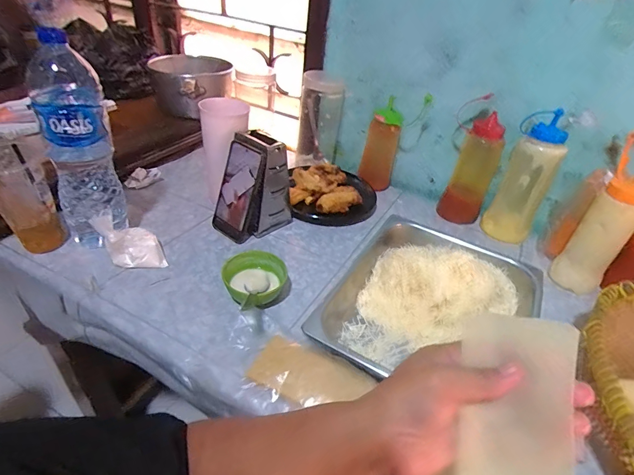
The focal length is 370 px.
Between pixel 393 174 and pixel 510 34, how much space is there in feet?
1.138

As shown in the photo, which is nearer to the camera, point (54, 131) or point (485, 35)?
point (54, 131)

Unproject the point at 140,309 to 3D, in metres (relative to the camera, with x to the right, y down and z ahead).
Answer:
(-0.249, 0.102, 0.526)

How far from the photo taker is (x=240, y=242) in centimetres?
67.2

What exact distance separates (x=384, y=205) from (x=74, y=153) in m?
0.585

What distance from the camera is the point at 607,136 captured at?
0.655 meters

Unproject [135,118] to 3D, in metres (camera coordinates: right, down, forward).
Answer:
(-0.432, -0.282, 0.887)

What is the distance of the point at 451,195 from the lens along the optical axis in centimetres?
78.7

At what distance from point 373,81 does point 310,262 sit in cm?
44.6

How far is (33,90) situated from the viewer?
505 mm

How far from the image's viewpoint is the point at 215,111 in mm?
654

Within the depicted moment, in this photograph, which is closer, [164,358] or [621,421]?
[621,421]

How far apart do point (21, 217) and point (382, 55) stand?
28.35 inches

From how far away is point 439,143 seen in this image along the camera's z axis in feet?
2.677

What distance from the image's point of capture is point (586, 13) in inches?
23.27

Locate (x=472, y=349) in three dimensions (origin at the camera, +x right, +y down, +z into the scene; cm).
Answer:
(11.0, 7.9, 26.4)

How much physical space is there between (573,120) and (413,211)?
326 millimetres

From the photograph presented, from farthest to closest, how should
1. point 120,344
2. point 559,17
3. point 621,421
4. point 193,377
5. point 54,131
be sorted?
point 559,17 → point 120,344 → point 54,131 → point 193,377 → point 621,421

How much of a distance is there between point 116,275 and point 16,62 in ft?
2.459

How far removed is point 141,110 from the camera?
90.6cm

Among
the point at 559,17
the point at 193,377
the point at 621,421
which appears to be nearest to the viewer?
the point at 621,421

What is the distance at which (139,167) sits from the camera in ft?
2.562

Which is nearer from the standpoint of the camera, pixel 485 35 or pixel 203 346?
pixel 203 346
